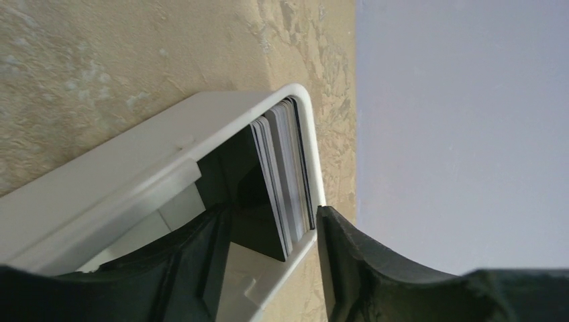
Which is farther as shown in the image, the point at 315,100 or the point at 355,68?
the point at 355,68

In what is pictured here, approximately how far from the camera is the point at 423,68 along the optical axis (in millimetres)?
274

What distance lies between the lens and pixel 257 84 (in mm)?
193

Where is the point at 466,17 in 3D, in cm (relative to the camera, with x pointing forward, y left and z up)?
(23.8, -14.8, 12.2)

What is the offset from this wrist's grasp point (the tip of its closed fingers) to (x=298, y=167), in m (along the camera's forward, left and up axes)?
(0.005, -0.013, 0.022)

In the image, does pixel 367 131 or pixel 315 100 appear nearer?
pixel 315 100

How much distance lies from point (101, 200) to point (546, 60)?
301 mm

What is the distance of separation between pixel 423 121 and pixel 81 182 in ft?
0.965

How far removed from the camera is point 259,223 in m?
0.156

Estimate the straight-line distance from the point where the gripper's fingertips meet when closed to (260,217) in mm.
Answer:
10

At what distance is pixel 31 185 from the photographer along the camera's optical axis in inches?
4.14

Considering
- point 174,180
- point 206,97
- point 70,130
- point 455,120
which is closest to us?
point 174,180

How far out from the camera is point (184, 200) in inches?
6.40

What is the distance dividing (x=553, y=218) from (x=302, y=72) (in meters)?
0.266

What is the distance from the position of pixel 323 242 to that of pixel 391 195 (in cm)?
26.5

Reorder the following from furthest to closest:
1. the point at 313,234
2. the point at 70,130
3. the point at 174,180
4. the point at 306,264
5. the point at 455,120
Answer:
the point at 306,264 > the point at 455,120 > the point at 313,234 > the point at 70,130 > the point at 174,180

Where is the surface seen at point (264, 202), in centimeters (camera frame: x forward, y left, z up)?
(14.5, 1.3, -1.9)

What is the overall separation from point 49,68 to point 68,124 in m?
0.021

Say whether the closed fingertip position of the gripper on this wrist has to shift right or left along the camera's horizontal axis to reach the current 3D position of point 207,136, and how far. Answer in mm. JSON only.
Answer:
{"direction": "left", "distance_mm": 21}

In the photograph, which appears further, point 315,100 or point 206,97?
point 315,100

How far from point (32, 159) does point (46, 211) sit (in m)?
0.034

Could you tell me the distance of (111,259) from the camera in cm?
13.4

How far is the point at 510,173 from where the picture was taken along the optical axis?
0.881 ft

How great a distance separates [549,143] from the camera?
241mm

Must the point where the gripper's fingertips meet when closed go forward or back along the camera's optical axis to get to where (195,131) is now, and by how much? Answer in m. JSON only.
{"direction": "back", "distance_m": 0.040}

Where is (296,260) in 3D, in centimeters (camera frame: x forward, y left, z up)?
(16.3, -0.4, -5.5)

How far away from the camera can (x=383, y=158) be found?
0.346m
